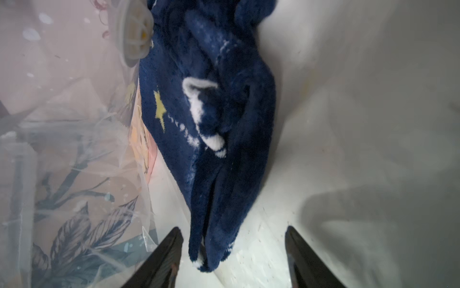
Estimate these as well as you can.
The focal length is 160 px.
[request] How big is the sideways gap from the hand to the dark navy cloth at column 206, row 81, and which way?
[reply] 1.6 cm left
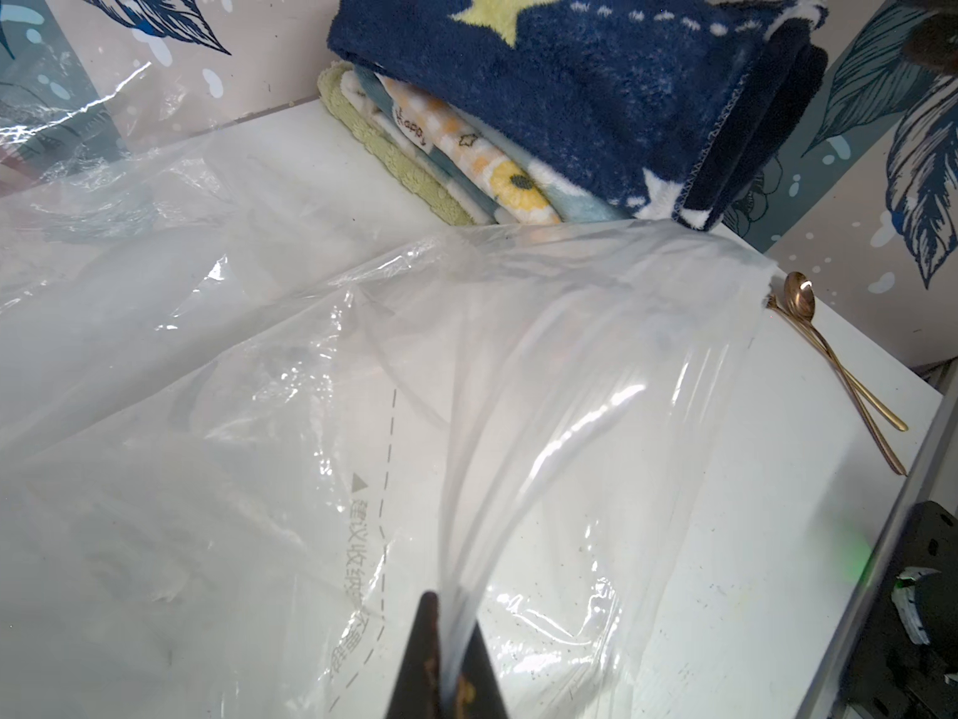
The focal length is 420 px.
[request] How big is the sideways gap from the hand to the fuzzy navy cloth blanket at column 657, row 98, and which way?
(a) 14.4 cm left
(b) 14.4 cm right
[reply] (b)
